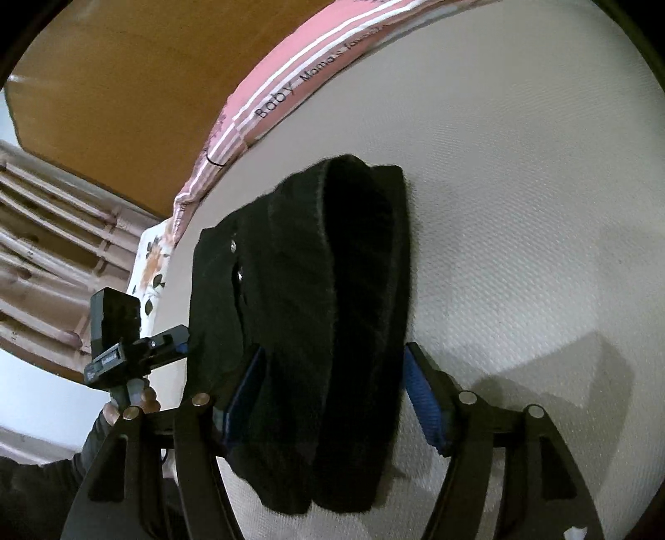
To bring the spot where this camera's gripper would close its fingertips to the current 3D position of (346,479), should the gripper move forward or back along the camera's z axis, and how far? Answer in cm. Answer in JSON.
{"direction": "back", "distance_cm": 3.2}

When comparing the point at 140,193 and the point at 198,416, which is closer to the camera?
the point at 198,416

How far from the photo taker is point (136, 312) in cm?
28.1

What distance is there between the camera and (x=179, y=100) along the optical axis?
50.0 centimetres

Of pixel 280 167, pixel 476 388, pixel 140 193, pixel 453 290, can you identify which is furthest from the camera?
pixel 140 193

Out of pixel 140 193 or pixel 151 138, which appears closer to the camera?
pixel 151 138

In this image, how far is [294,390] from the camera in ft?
0.373

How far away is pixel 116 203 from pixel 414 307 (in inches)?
57.66

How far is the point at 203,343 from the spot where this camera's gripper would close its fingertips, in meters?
0.152

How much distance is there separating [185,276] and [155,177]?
67.9 centimetres

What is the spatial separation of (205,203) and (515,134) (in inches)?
26.65

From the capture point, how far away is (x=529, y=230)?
0.092 meters

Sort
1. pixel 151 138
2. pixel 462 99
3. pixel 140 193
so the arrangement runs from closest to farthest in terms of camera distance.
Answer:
pixel 462 99
pixel 151 138
pixel 140 193

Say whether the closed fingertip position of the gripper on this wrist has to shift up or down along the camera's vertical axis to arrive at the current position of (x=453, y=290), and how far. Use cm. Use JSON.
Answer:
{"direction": "up", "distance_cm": 3.2}

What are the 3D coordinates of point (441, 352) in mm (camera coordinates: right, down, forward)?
(51, 33, 108)

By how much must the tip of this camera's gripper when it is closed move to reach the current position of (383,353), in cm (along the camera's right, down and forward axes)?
(2.3, -0.4, -1.7)

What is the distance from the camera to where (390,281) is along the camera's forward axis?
0.123m

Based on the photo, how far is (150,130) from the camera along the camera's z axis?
1.921ft

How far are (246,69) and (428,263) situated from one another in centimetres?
64.7

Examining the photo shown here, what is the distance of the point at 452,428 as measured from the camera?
2.44 inches

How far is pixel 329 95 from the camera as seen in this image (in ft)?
0.979

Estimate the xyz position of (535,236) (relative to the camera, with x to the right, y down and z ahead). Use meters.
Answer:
(0.094, -0.021, 0.089)

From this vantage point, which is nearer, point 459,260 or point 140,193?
point 459,260

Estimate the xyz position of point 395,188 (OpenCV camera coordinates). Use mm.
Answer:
(39, -56, 144)

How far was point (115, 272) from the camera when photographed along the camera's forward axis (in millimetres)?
942

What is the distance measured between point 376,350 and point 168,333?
207mm

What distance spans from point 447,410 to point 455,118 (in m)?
0.182
